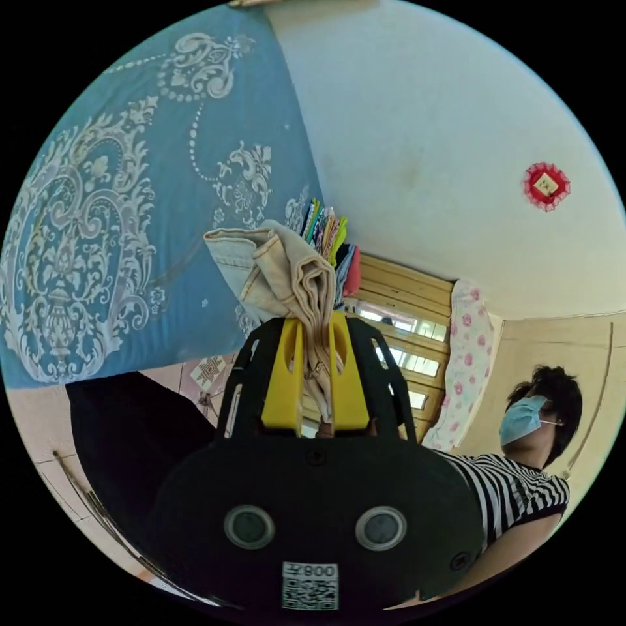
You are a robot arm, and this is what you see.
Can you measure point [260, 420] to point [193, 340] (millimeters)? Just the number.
506

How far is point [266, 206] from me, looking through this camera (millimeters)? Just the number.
582

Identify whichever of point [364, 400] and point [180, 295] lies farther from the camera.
point [180, 295]

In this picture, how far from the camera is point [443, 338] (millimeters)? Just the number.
1729

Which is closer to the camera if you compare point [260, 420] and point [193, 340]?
point [260, 420]

